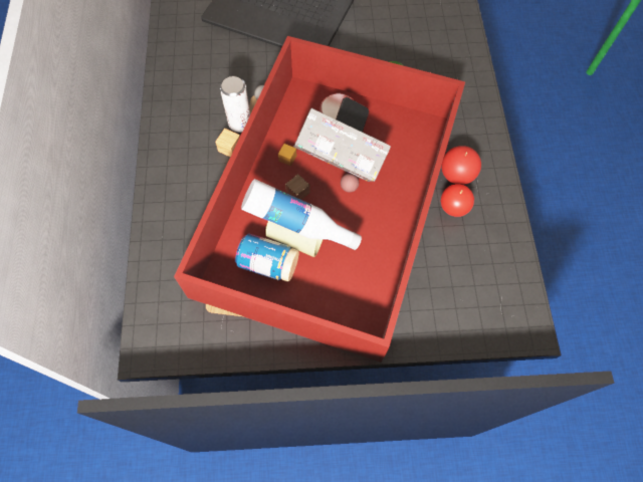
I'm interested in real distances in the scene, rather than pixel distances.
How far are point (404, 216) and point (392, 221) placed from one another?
0.094 ft

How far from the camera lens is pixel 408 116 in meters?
1.30

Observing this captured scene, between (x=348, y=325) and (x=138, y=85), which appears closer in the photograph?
(x=348, y=325)

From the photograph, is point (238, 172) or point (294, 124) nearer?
point (238, 172)

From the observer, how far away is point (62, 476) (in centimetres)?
168.2

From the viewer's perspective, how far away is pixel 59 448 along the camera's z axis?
5.625 feet

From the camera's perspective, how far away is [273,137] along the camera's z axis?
1.27m

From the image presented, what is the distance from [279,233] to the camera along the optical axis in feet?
3.64

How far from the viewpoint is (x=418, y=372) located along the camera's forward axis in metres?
1.82

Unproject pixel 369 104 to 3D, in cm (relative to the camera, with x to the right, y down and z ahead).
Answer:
(11.1, -31.7, 131.3)

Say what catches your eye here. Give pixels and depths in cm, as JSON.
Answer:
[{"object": "box", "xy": [342, 146], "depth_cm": 113.3}, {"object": "block", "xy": [297, 187], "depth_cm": 117.9}, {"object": "can", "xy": [235, 102], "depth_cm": 118.2}]

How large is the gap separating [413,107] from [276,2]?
460mm

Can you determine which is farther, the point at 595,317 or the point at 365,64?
the point at 595,317

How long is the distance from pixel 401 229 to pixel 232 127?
17.43 inches

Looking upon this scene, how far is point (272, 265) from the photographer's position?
1.08 m

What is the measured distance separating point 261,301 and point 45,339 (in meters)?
0.35

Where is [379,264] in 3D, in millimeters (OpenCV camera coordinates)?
(118, 48, 1148)

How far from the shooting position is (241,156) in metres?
1.15
